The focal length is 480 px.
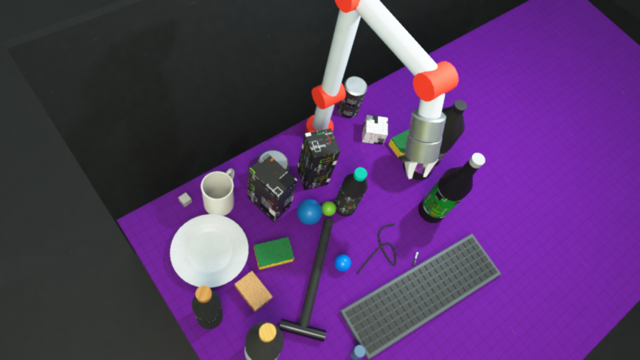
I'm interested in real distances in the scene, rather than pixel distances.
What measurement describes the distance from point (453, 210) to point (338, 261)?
0.385 meters

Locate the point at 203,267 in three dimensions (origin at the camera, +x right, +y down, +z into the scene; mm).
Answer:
(-286, 214, 1173)

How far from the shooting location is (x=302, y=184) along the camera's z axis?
4.317 ft

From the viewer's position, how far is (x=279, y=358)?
110.9 cm

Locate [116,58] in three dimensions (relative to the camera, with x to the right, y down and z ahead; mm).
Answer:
(-479, -286, 1129)

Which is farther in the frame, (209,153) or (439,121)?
(209,153)

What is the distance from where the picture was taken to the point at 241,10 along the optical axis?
1.260 metres

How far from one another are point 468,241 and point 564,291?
0.291 meters

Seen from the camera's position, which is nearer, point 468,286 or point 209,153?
point 468,286

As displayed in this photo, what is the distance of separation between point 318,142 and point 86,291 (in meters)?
1.383

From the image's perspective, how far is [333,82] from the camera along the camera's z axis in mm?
1166

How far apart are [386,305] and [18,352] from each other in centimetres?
153.1

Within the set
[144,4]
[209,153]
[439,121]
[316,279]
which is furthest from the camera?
[209,153]

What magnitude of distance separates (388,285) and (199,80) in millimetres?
784

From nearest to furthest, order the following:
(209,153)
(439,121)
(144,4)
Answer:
(439,121)
(144,4)
(209,153)

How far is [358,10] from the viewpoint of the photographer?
946 millimetres

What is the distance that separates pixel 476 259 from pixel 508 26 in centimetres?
92.3

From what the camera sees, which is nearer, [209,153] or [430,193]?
[430,193]

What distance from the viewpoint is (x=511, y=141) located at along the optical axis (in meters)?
1.495

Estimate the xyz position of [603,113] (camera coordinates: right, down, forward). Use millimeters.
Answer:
(950, -222, 1604)

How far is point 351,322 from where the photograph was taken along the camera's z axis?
115.6 cm

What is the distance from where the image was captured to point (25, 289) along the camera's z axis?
195.5cm

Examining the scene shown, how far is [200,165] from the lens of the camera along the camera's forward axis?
1.806 m
